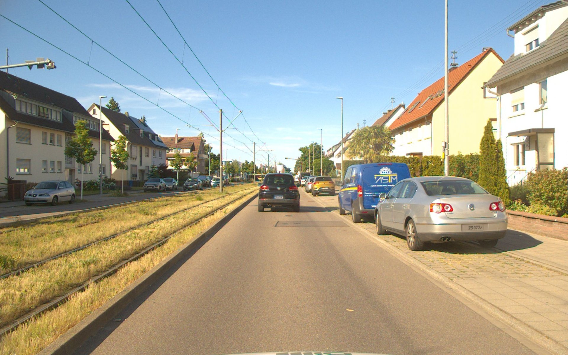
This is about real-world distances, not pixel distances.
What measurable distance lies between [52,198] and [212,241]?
20376 mm

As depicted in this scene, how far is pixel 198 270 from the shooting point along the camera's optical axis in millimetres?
7776

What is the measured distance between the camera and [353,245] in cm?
1084

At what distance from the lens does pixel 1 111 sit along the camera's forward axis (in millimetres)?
39836

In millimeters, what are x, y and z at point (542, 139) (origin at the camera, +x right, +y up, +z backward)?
(11190, 1467, -21088)

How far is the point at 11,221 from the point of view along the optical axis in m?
17.3

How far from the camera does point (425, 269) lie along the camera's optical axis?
802cm

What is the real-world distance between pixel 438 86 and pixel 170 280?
139 ft

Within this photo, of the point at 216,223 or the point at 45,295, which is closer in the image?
the point at 45,295

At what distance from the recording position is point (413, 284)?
6.88m

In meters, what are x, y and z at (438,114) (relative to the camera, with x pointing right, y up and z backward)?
(11.72, 4.47, -37.33)

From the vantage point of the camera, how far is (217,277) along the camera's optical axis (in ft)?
23.8

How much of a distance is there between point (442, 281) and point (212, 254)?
14.2 ft

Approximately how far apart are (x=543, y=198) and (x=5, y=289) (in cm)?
1405

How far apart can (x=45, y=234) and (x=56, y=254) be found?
12.3 ft

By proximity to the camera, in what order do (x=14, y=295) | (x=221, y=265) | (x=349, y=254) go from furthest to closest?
(x=349, y=254)
(x=221, y=265)
(x=14, y=295)

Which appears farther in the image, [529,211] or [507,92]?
[507,92]

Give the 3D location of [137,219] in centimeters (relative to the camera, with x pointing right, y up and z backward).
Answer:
(-533, -149, -1684)

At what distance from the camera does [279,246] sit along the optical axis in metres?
10.5

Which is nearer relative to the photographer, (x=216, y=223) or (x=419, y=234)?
(x=419, y=234)

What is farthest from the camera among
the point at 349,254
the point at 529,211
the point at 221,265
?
the point at 529,211

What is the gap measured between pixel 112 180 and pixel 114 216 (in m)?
42.2

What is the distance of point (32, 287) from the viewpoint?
21.1 ft
